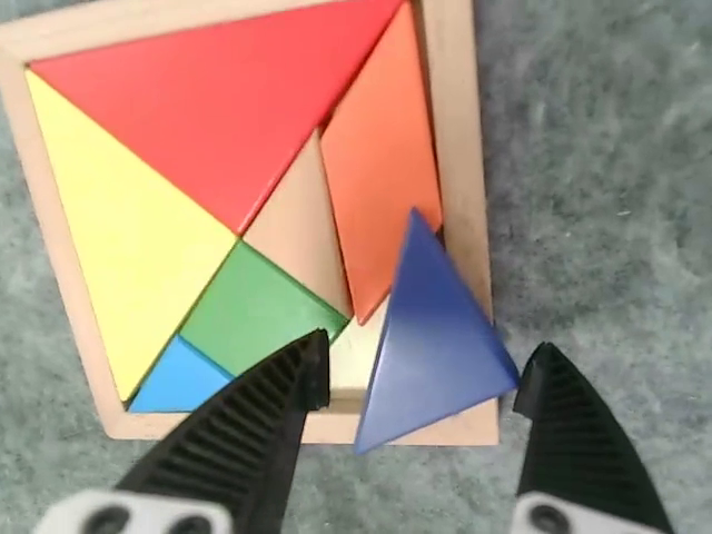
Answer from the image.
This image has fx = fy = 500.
**What's the camera's distance to the spot at pixel (361, 324) (centimeters)?**
13.1 cm

**Give the depth of the spot at pixel (396, 279) relative to the camera. Report lengths in centimeters.**
11.6 cm

**Work out how far the spot at pixel (210, 472) is from the camera's viewpoint. Report lengths in centimeters.**
8.4 cm

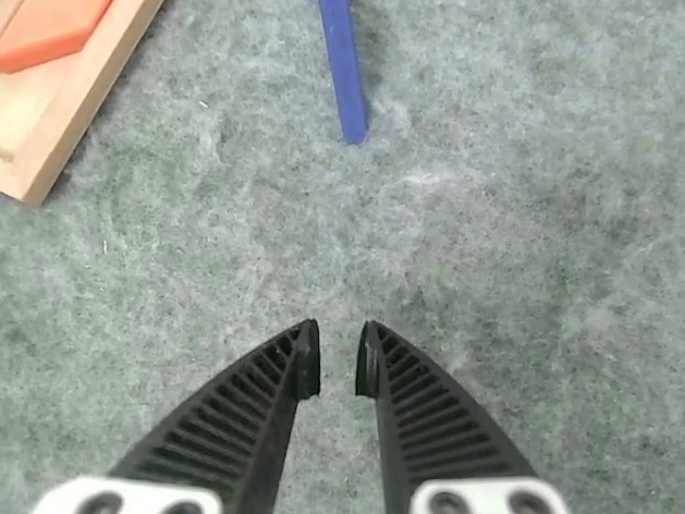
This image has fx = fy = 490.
**What's the camera's distance to the spot at pixel (306, 451) (centimeters)?**
15.6 cm

**Give the depth of the spot at pixel (318, 260) relative to the camera. Report lengths in centimeters.**
16.6 cm

**Work out how far the spot at pixel (269, 49) is from the camera's viewpoint. Report lengths in centimeters.**
17.9 cm

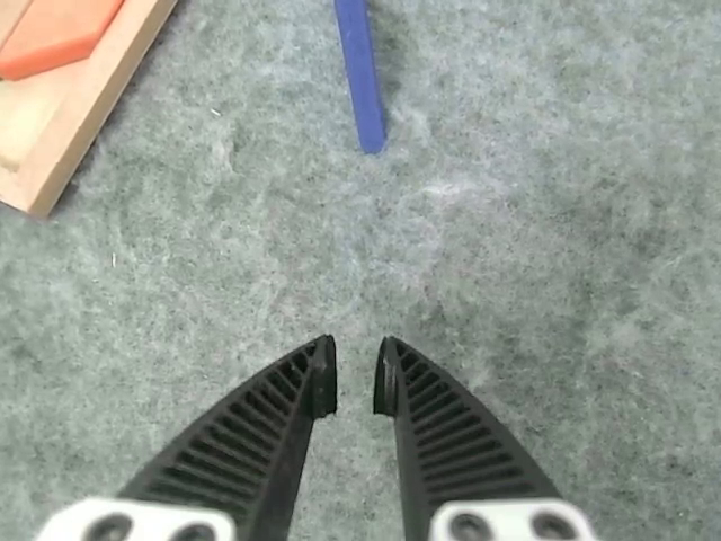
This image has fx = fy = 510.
**What's the camera's distance to the spot at pixel (407, 387) (centimeters)?**
11.0 cm

**Give the depth of the spot at pixel (18, 216) relative to the camera. Report lengths in centimeters.**
16.5 cm

**Work out how far the spot at pixel (91, 315) is from the camera's viewpoint. Report lengths in centimeters.**
16.1 cm

